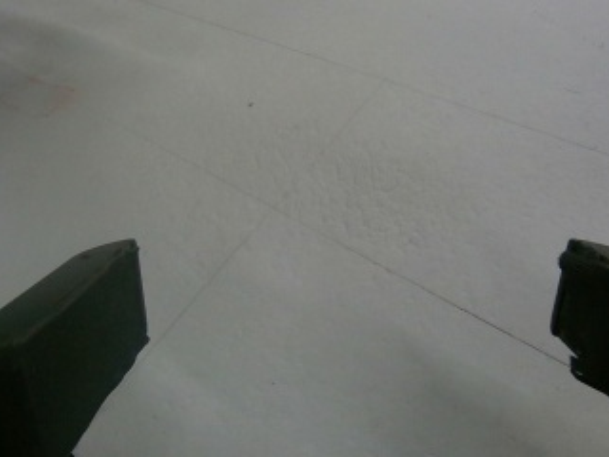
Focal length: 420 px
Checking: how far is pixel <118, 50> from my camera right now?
About 10.1 inches
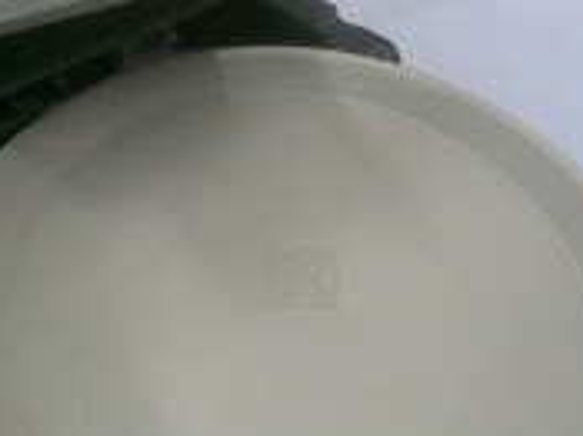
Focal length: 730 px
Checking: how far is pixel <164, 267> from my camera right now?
About 3.0 inches
